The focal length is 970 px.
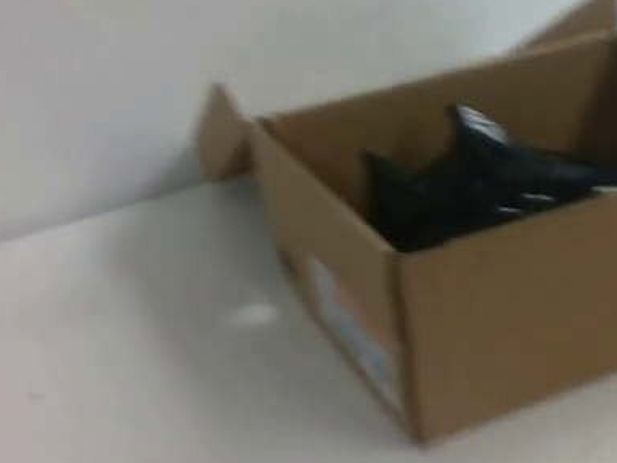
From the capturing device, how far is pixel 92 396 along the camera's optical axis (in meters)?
0.63

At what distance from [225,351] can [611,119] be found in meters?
0.37

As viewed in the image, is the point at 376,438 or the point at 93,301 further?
the point at 93,301

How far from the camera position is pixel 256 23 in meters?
0.85

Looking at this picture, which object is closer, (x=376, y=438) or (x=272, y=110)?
(x=376, y=438)

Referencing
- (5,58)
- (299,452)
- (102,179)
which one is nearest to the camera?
(299,452)

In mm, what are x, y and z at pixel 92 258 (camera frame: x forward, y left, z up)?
(781, 170, -21)

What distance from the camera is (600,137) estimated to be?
0.78 metres

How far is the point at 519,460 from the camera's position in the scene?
536mm

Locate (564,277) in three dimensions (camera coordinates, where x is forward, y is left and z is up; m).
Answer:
(0.540, -0.143, -0.026)

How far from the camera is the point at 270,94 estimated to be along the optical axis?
888 millimetres

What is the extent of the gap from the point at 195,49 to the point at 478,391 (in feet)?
1.40

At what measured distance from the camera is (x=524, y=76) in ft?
2.41

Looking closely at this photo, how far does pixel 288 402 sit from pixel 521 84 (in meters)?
0.31

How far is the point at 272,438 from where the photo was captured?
0.57 metres

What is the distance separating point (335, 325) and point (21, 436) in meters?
0.20

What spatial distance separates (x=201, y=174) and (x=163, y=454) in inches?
14.33

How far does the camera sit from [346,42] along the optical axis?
0.90 m

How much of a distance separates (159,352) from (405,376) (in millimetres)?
201

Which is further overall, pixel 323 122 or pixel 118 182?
pixel 118 182

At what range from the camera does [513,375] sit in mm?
557

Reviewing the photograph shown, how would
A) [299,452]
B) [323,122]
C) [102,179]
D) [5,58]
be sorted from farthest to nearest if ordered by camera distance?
[102,179]
[5,58]
[323,122]
[299,452]

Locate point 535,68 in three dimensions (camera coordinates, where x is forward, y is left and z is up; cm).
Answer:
(73.4, -17.4, 12.5)
